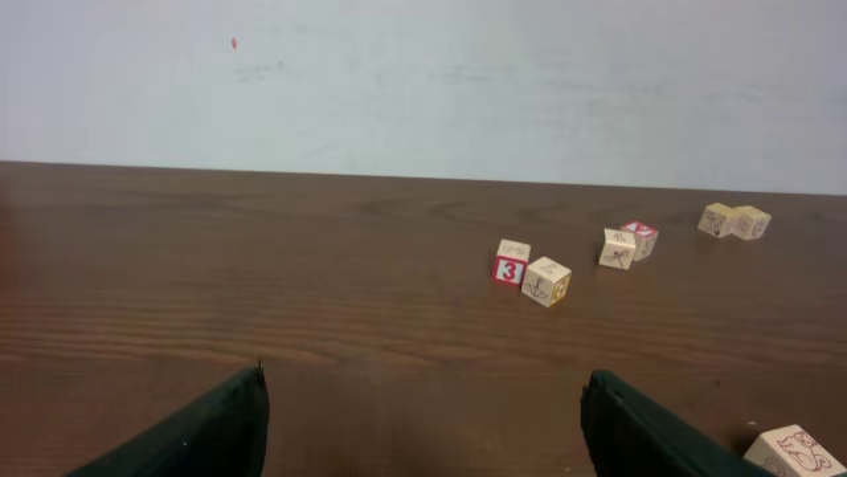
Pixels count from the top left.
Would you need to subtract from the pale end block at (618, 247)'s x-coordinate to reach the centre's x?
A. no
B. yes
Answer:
B
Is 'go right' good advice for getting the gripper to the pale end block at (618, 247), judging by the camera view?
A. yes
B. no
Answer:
A
